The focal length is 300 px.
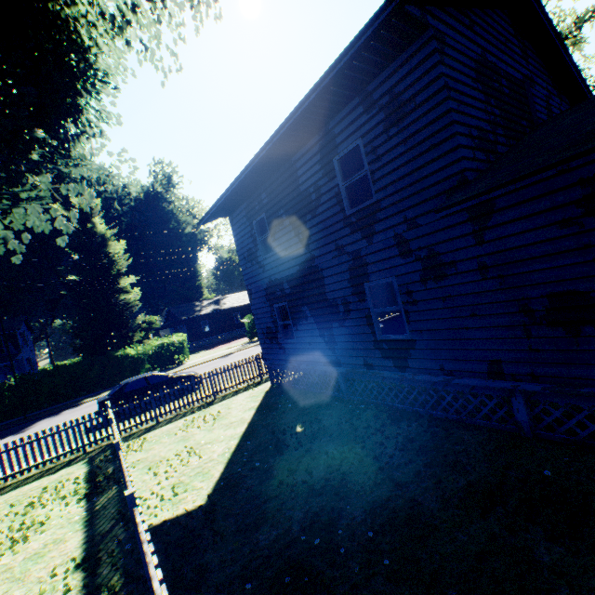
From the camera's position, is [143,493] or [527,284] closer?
[527,284]

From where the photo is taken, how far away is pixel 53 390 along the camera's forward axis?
22.8 metres

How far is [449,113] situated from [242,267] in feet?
33.0

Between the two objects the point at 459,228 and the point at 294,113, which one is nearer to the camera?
the point at 459,228

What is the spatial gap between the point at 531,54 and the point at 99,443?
19.9m

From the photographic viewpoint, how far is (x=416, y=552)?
393 cm

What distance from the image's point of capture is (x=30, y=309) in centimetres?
4941

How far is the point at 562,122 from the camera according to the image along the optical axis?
6.34 m

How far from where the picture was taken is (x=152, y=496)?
6840 mm

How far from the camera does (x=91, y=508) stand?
7.01 metres

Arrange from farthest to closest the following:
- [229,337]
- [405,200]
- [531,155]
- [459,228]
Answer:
[229,337], [405,200], [459,228], [531,155]

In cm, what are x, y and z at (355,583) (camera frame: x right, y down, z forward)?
(73, 358, 373)

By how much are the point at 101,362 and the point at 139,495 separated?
72.5ft

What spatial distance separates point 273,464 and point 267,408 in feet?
12.6

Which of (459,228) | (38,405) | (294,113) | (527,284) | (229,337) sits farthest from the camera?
(229,337)

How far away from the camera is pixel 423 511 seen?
179 inches

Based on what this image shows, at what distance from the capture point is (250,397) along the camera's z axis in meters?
12.6

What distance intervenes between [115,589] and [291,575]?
2.76 metres

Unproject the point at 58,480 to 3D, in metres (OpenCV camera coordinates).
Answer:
(-7.29, 5.56, 9.05)

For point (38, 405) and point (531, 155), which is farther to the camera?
point (38, 405)

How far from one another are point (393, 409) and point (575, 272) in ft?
17.2

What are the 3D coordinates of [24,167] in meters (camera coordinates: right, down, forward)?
(-9.73, -4.63, 10.61)

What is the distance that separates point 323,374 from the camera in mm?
10570
